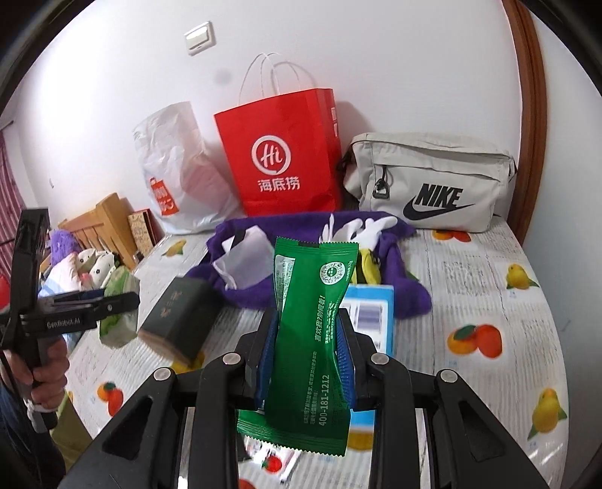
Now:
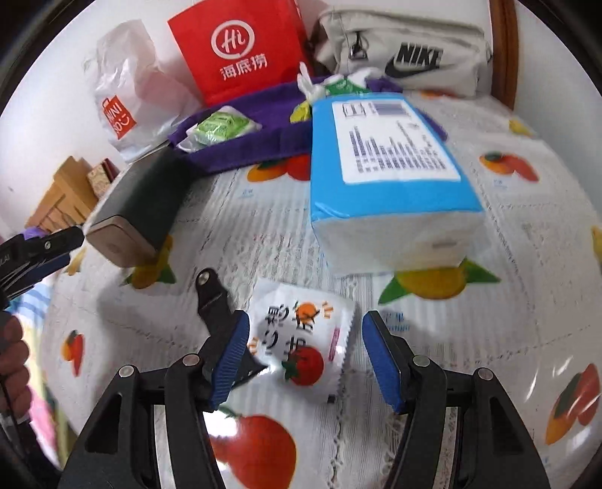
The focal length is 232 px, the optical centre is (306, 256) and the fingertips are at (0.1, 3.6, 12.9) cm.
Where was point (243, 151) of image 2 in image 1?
[265, 302]
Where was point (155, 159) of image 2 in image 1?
[195, 292]
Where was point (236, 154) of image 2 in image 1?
[259, 302]
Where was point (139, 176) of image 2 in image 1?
[182, 306]
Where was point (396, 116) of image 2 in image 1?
[370, 329]
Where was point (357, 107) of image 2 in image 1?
[346, 311]
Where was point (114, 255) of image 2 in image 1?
[158, 351]
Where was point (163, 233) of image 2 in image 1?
[197, 347]
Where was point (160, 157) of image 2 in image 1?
[197, 291]
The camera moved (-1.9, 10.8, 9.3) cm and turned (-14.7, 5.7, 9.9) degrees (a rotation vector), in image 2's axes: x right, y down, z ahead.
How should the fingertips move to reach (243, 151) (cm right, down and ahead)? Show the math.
Match in image 1: (265, 302)
Lens distortion: too large to triangulate
Estimated depth ≈ 22.3 cm
Right of the camera ≈ -6.6 cm
Down from the camera ≈ -11.2 cm
Offset = (right, down, depth) - fingertips = (-6.6, -11.2, 22.3) - (0.1, 3.6, 12.9) = (-6.7, -14.8, 9.4) cm
Between the fingers? no
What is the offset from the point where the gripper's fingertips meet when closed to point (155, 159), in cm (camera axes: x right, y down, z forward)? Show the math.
Match in image 1: (195, 292)
Lens distortion: too large to triangulate
Estimated depth ≈ 19.5 cm
Right of the camera ≈ -16.2 cm
Down from the camera ≈ -10.4 cm
Offset = (right, down, depth) - fingertips = (-16.2, -10.4, 19.5) - (0.1, 3.6, 12.9) = (-16.3, -14.0, 6.6) cm
Between the fingers? no
